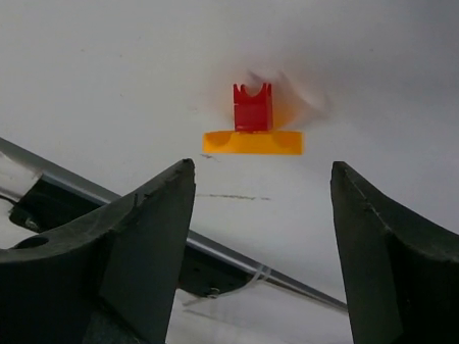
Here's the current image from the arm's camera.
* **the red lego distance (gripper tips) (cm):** 5
